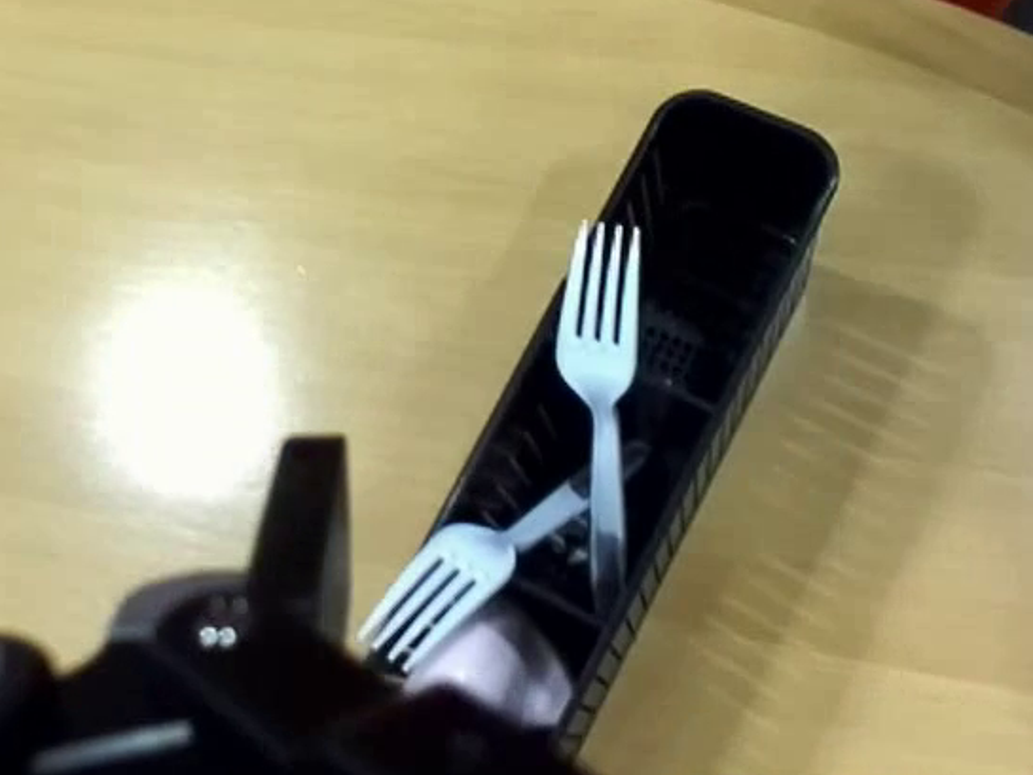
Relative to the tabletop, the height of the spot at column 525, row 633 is 96 millimeters.
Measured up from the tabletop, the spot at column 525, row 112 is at 0 millimeters.
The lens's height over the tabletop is 526 millimeters.
